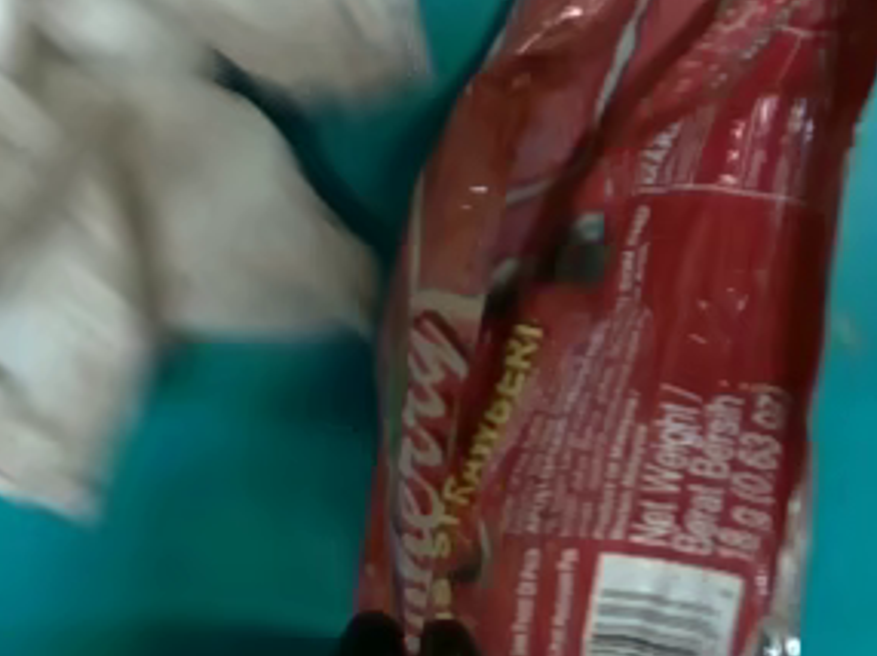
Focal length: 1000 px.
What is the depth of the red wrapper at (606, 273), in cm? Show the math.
Actual size ≈ 4.6 cm
Edge pixels: (406, 239), (823, 311)
Size in the image = √((823 - 406)² + (311 - 239)²) = 423 px
Depth = focal length · actual size / size in the image = 1000 · 4.6 / 423 = 10.9 cm
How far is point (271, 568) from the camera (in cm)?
13.5
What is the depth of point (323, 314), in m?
0.117
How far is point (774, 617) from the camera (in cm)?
10.9
